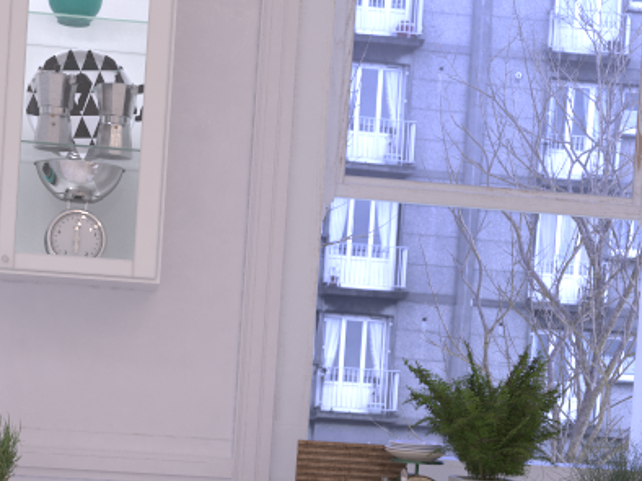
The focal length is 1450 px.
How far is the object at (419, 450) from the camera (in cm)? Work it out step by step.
Edges: (384, 445), (445, 453)
Physical size ≈ 16.0 cm
Size in the image = √((445 − 384)² + (453 − 445)²) = 62 px
Distance = focal length × physical size ÷ size in the image = 1450 × 16.0 ÷ 62 = 374.2 cm
